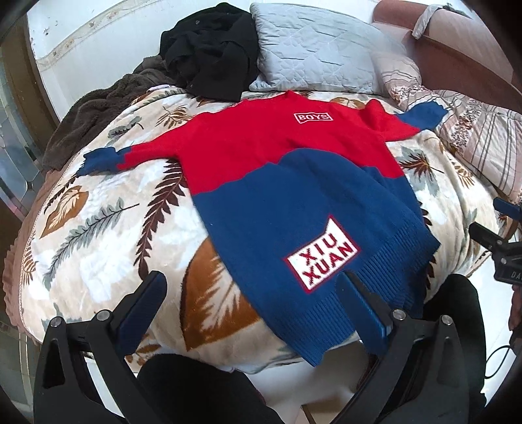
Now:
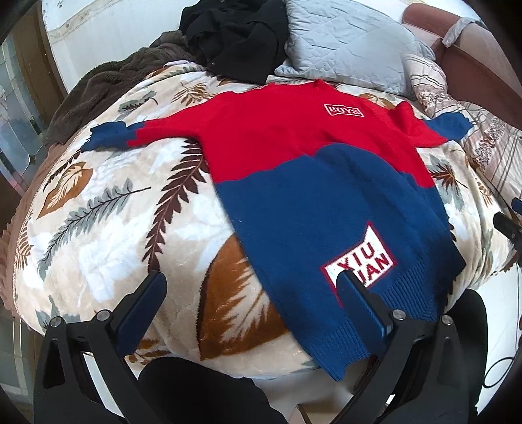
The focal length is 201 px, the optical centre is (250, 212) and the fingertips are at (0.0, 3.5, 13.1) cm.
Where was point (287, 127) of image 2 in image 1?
[256, 139]
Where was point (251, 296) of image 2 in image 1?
[224, 287]
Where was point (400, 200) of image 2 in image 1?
[361, 193]
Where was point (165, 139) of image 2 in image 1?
[150, 161]
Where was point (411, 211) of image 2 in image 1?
[373, 201]
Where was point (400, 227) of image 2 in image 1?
[362, 216]
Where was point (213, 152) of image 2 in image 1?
[190, 169]
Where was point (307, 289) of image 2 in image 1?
[273, 278]
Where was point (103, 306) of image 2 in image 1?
[102, 306]
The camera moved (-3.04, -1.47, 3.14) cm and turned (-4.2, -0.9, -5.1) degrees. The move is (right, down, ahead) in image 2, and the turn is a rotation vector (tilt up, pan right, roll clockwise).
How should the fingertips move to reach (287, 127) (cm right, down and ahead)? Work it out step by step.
Same point in image 1: (256, 139)
Lens distortion: too large to triangulate
Depth by eye ≈ 29.4 cm
Right of the camera ≈ 5.8 cm
Down from the camera ≈ -13.5 cm
Offset = (right, down, depth) - fingertips = (5.8, -13.5, 29.4) - (0.0, 3.5, 13.1) = (5.8, -17.0, 16.3) cm
Is that point where the fingertips would close? no
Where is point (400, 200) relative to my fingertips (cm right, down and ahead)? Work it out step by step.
Same point in image 1: (361, 193)
Lens distortion: too large to triangulate
Depth by eye ≈ 18.7 cm
Right of the camera ≈ 17.4 cm
Down from the camera ≈ -1.4 cm
Offset = (right, down, depth) - fingertips = (17.4, -1.4, 18.7) - (0.0, 3.5, 13.1) = (17.4, -4.9, 5.6) cm
Is that point where the fingertips would close? no
